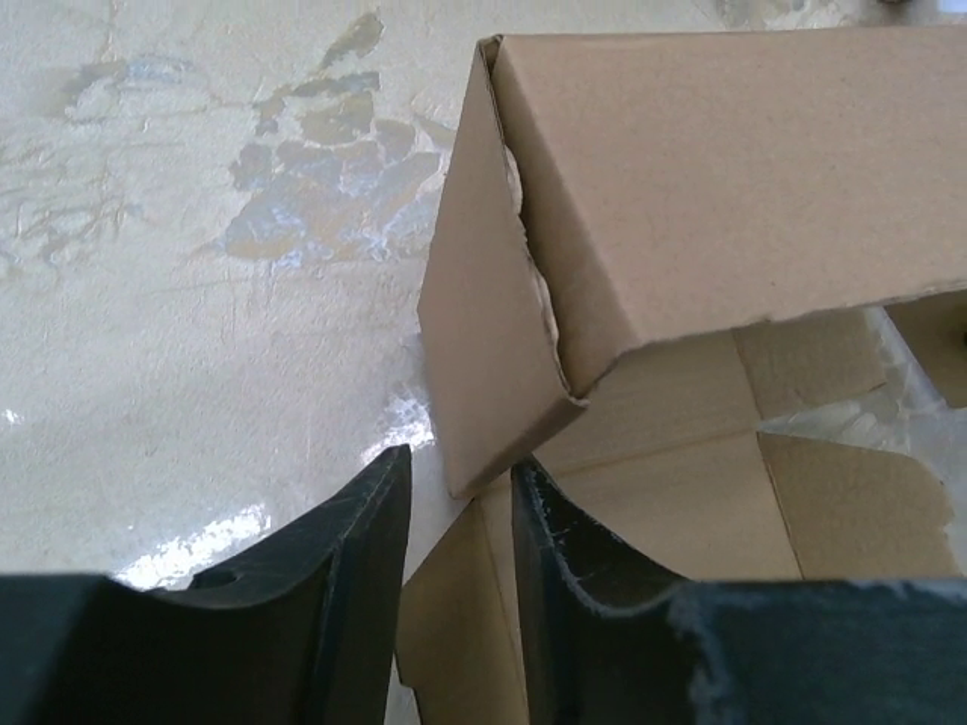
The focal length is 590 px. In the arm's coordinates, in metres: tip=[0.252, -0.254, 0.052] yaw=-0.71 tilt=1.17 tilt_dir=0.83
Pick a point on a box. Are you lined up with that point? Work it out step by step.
Box: at (650, 287)
Spot straight below the gripper: (458, 472)
Offset right in the image ≈ 0.024 m
Offset up in the image ≈ 0.014 m
Image right, in the arm's axes = (cos(yaw), sin(yaw)) = (cos(-0.71), sin(-0.71)) = (0.758, -0.652)
Image up, in the arm's axes = (-sin(yaw), cos(yaw)) = (0.652, 0.758)
Move = offset right * image right + offset up * image up = 0.024 * (0.758, -0.652) + 0.014 * (0.652, 0.758) = (0.027, -0.005) m
New position = tip + move = (0.252, -0.254) + (0.027, -0.005) = (0.279, -0.259) m
Length of the move = sqrt(0.027^2 + (-0.005)^2) = 0.027 m
Lined up (within 0.02 m)? 0.027 >= 0.02, so no
